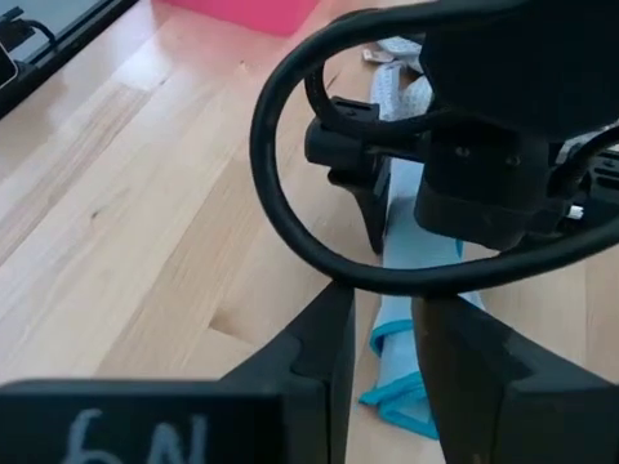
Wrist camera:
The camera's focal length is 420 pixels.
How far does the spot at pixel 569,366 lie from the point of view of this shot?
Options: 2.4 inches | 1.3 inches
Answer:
2.4 inches
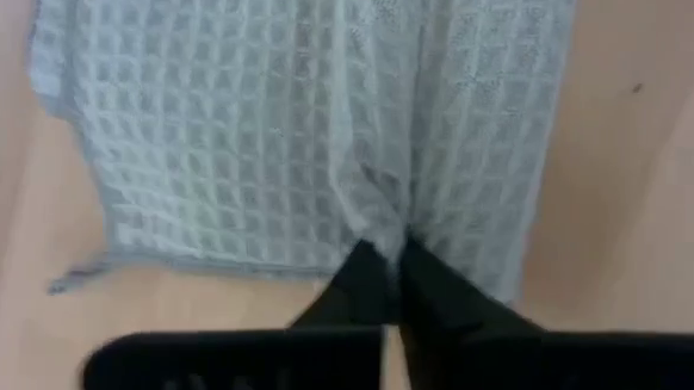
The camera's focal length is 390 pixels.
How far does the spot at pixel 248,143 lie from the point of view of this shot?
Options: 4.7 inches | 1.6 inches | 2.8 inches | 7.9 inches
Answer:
4.7 inches
